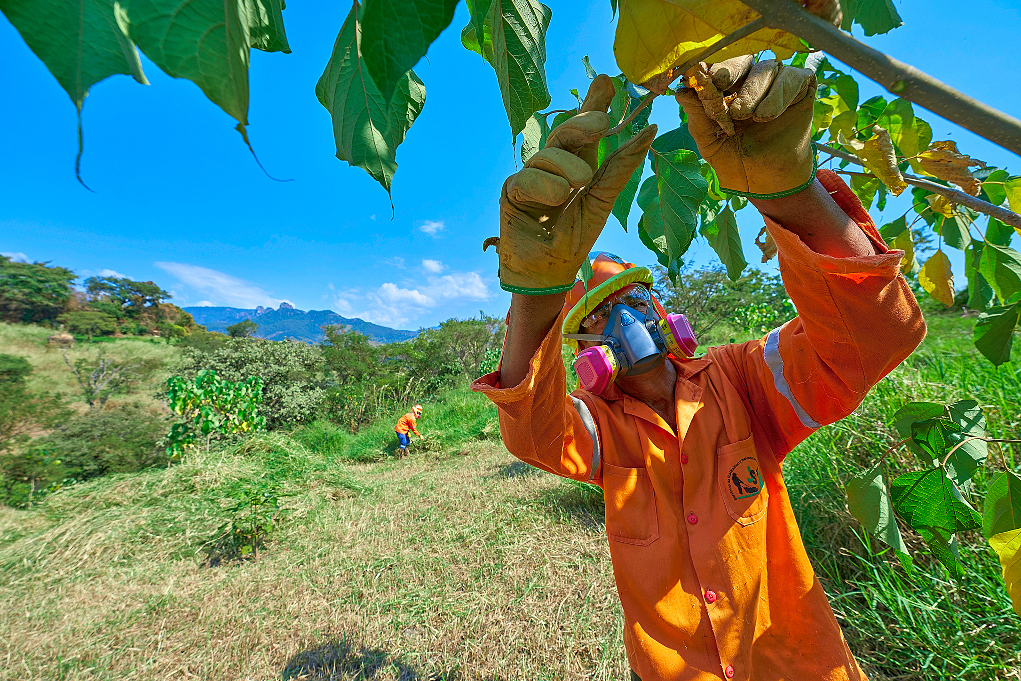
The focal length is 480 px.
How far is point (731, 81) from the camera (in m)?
0.323
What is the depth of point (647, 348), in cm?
68.6
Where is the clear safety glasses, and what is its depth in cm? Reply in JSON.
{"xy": [624, 297], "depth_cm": 76.1}
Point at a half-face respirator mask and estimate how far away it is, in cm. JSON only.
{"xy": [630, 340], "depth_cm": 69.0}
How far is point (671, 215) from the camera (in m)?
0.430
